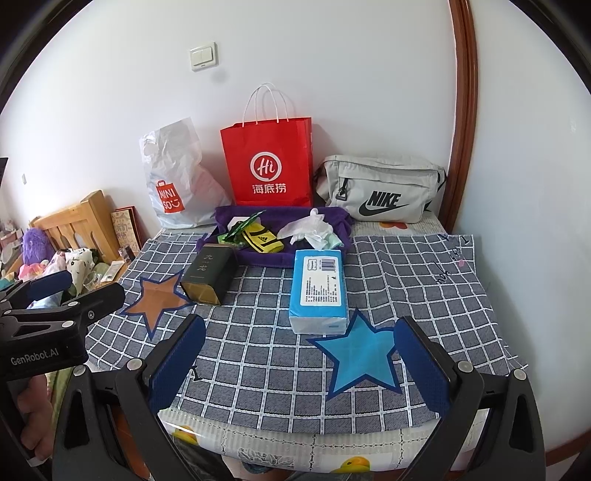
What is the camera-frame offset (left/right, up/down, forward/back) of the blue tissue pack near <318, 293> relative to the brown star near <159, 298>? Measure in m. Right: 0.347 meters, up: 0.036 meters, back: 0.067 meters.
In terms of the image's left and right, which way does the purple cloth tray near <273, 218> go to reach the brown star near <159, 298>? Left.
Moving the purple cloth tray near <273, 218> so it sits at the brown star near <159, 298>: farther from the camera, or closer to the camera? Closer.
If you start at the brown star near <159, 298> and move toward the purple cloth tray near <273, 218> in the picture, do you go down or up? Up.
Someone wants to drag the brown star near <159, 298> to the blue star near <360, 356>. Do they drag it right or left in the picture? Right.
